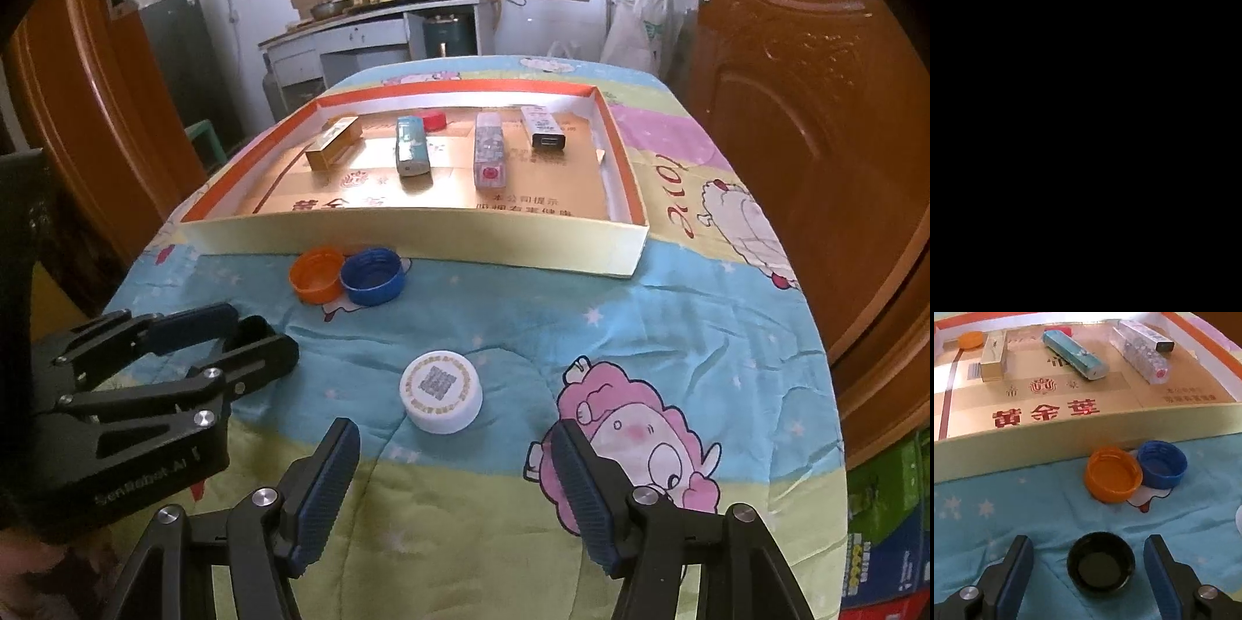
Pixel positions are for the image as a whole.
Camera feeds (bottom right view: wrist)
In this image, is the black cap seen at (1100,570) narrower than 0.7 inches? Answer: no
The black cap seen at (1100,570) is how far from the cardboard tray seen at (1050,441) in inches? Leave out the unit. Answer: 2.9
